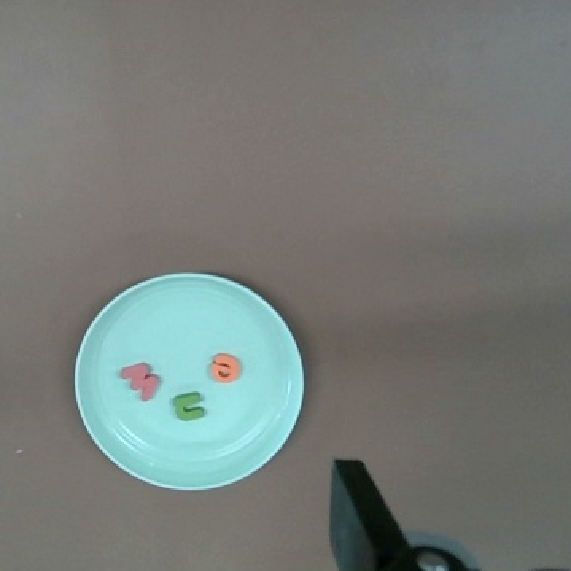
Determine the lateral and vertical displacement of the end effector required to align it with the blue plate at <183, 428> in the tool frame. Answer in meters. Right 0.003m, down 0.149m.
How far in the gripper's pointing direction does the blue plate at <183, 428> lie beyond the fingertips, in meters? Around 0.383m.
